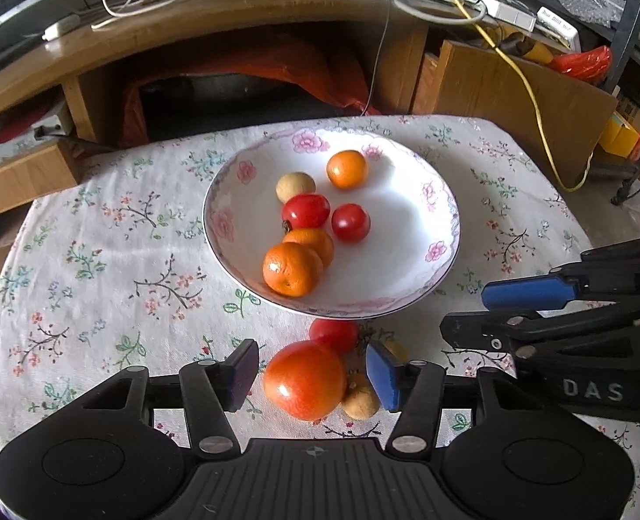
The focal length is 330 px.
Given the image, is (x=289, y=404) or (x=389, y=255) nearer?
(x=289, y=404)

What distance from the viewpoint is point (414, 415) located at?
0.231 ft

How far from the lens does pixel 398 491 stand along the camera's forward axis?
4.4 centimetres

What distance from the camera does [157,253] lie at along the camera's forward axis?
227 mm

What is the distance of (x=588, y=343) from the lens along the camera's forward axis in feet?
0.250

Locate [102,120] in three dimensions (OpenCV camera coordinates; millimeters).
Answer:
(-245, -162, 288)

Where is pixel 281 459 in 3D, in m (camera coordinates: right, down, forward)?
(-0.007, 0.037, 0.052)

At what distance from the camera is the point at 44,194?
256 millimetres

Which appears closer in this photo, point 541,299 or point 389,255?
point 541,299

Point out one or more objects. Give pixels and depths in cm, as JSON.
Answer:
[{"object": "pale brown fruit", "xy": [362, 401], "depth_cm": 15.9}, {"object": "flowered tablecloth", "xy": [97, 257], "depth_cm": 21.9}, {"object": "big orange-red tomato", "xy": [305, 380], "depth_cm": 14.7}, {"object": "plate", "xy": [403, 283], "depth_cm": 20.5}, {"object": "small red tomato", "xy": [334, 334], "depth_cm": 18.2}]

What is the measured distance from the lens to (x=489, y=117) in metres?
0.371

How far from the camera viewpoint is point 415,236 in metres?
0.237

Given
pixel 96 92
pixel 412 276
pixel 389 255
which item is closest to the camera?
pixel 412 276

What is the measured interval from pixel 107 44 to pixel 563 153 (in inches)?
26.37

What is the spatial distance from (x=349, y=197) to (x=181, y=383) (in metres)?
0.207

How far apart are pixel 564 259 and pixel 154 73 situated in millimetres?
483

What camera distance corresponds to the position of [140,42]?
0.685 ft

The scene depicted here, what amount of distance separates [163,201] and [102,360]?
0.146 metres
